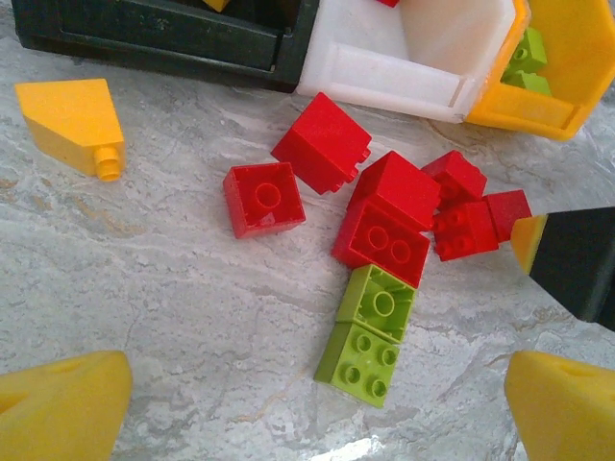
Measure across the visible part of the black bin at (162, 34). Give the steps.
Actual size ≈ 12.1 cm
Edges: (23, 46), (307, 46)
Size in pixels = 307 - 23 = 284 px
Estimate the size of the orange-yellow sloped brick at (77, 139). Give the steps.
Actual size ≈ 4.0 cm
Edges: (59, 81), (89, 175)
Size in pixels = sqrt((89 - 59)^2 + (175 - 81)^2) = 99 px
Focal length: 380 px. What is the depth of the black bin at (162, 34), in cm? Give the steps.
Distance = focal length * actual size / size in pixels = 380 * 12.1 / 284 = 16.2 cm
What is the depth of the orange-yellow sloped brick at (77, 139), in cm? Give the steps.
Distance = focal length * actual size / size in pixels = 380 * 4.0 / 99 = 15.4 cm
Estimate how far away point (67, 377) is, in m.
0.07
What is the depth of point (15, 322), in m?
0.15
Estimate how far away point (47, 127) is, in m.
0.14
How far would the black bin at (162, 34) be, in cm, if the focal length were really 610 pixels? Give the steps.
Distance = focal length * actual size / size in pixels = 610 * 12.1 / 284 = 26.0 cm
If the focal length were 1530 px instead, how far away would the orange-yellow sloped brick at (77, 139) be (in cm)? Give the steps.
Distance = focal length * actual size / size in pixels = 1530 * 4.0 / 99 = 61.8 cm
